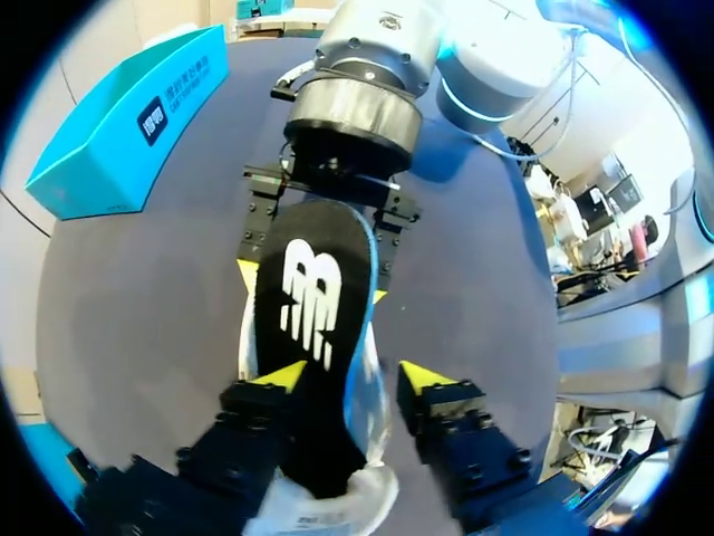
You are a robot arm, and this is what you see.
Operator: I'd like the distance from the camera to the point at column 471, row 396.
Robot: The camera is 70 mm from the point at column 471, row 396.
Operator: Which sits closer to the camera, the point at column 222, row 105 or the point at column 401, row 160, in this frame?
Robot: The point at column 401, row 160 is in front.
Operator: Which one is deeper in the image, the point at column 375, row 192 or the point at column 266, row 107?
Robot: That's the point at column 266, row 107.
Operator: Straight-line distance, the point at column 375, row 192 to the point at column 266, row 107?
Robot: I get 297 mm.
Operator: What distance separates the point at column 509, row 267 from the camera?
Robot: It's 290 mm away.
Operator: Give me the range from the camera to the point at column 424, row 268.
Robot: Around 259 mm.
